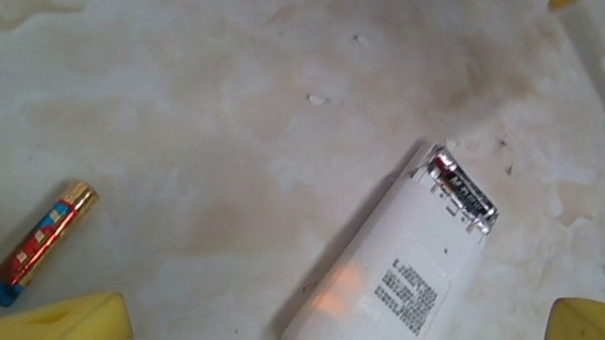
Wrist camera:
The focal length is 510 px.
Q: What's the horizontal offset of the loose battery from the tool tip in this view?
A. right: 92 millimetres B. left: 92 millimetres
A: B
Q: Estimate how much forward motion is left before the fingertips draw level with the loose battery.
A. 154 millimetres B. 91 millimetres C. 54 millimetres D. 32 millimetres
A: C
